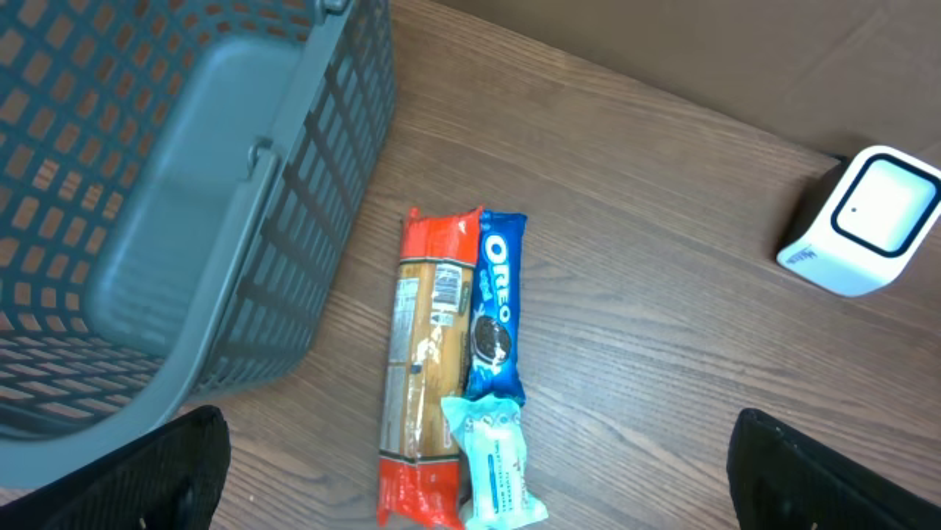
| the blue Oreo pack at (x=494, y=301) horizontal side vs hand | Right. |
| fingertip plane to the orange cracker pack at (x=427, y=370) | 27.5 cm. |
| in-plane offset from the gripper's centerline to the teal packet at (x=502, y=508) | Right by 2.6 cm and down by 29.6 cm. |
| end effector to the teal packet at (x=502, y=508) axial | 20.6 cm. |
| the blue Oreo pack at (x=494, y=301) camera range | 46.2 cm. |
| the orange cracker pack at (x=427, y=370) left/right of gripper | Left. |
